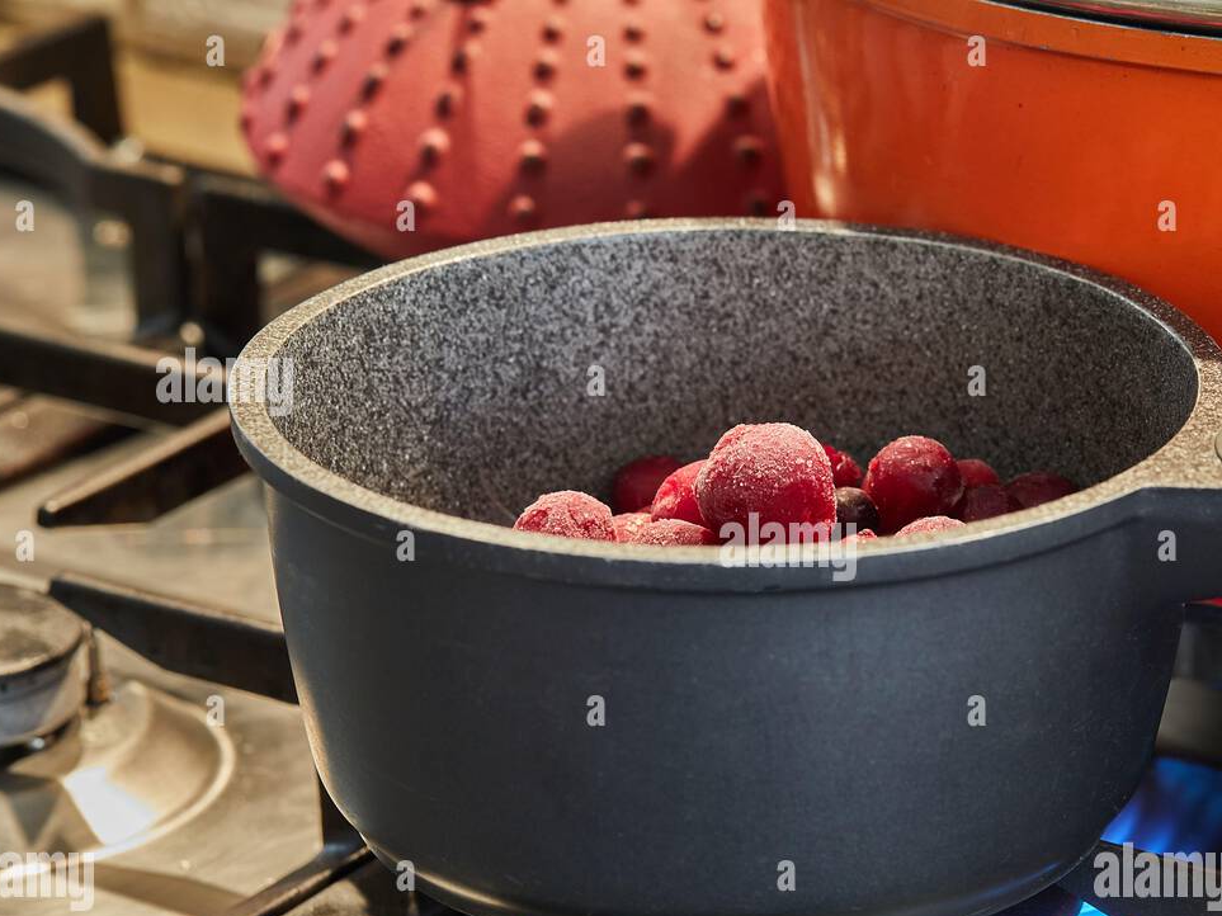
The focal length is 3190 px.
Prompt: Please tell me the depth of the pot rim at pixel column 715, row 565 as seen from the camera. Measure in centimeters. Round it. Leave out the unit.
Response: 49

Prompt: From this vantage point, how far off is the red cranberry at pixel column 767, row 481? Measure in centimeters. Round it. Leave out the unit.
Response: 56

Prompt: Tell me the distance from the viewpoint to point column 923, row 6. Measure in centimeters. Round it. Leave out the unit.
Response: 62

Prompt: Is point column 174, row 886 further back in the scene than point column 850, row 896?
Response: Yes

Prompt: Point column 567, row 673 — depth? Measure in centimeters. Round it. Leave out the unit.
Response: 51

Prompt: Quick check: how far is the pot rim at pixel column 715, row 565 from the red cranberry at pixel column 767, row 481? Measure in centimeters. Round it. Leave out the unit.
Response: 7

